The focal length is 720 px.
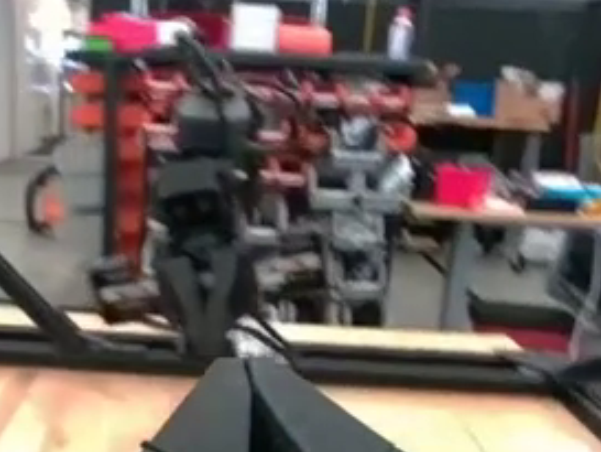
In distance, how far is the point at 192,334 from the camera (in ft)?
1.687

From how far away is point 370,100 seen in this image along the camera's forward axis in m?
2.203

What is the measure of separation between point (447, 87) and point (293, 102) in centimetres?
177.9

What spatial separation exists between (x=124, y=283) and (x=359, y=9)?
11.134 feet

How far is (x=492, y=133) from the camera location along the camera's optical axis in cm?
372.4

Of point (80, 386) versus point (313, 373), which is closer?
point (80, 386)

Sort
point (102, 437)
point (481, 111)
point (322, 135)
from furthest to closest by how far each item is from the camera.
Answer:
1. point (481, 111)
2. point (322, 135)
3. point (102, 437)

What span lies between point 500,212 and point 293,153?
2.150 feet

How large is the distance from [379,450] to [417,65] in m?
2.223

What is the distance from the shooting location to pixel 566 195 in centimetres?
240.3

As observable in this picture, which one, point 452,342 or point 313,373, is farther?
point 452,342

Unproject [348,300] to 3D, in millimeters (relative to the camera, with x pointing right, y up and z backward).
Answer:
(143, -241, -2317)

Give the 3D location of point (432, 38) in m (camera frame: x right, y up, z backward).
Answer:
(0.634, 0.930, -3.778)

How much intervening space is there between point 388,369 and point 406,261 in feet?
9.890

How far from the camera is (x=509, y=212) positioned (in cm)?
231.6

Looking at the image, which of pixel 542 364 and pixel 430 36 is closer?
pixel 542 364

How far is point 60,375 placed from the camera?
0.691 meters

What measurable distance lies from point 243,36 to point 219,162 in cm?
178.4

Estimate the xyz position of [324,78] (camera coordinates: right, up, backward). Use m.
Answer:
(0.061, 0.441, -2.211)

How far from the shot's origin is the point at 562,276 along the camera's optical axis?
309.6 centimetres

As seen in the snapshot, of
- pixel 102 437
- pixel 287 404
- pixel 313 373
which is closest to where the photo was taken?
pixel 287 404

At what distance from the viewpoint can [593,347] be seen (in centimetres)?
281.9

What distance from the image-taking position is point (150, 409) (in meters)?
0.647
